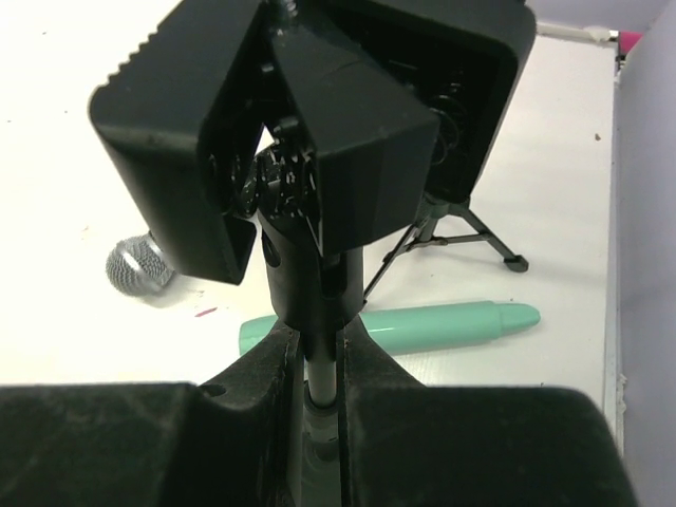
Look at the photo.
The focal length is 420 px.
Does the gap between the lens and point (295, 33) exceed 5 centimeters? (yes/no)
yes
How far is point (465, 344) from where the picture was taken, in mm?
328 millimeters
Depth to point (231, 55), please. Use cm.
6.4 centimeters
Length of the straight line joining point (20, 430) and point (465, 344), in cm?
32.6 centimeters
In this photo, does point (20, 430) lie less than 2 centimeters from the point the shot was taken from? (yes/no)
no
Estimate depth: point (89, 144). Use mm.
427 millimeters
